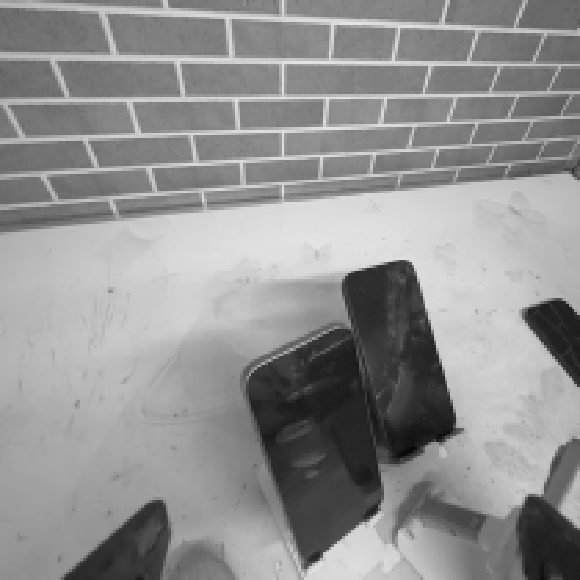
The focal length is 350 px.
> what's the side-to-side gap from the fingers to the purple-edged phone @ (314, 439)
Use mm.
left 14 mm
